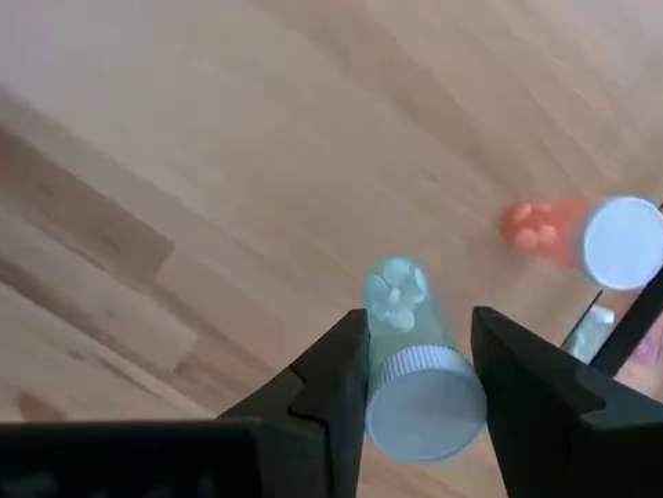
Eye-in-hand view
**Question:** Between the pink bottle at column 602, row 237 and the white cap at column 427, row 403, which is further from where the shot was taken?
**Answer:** My answer is the pink bottle.

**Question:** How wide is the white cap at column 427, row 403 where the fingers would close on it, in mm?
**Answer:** About 23 millimetres.

